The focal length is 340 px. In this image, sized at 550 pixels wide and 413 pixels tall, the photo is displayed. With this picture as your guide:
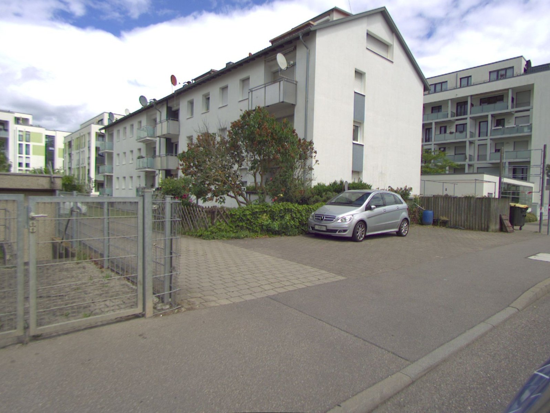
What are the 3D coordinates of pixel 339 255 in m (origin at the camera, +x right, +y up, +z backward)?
(1.46, -1.05, -7.72)

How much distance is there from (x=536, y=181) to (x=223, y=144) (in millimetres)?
39879

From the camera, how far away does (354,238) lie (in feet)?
34.4

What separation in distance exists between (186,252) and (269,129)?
457 centimetres

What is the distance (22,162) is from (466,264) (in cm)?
9476

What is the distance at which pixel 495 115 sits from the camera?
4274 centimetres

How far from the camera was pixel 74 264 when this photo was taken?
6224mm

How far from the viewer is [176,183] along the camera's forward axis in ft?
49.2

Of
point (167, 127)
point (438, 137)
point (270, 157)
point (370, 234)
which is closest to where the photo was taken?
point (270, 157)

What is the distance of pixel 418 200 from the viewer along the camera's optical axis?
17.5 m

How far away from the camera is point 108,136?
4330 cm

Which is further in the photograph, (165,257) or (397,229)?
(397,229)

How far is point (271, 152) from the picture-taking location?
10274 millimetres

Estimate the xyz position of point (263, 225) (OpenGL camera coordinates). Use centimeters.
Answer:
(-37, -57, -1059)

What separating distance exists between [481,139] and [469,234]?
37.4m

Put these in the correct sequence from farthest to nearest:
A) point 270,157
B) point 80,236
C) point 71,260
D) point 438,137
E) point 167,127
point 438,137, point 167,127, point 270,157, point 71,260, point 80,236

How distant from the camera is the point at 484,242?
11.3 meters

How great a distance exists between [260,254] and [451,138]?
148ft

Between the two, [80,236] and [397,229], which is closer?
[80,236]

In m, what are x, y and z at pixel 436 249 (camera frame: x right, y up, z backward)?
(4.38, -1.13, -9.34)

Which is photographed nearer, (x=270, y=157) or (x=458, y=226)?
(x=270, y=157)

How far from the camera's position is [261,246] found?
27.7 feet

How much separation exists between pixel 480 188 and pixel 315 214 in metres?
21.8
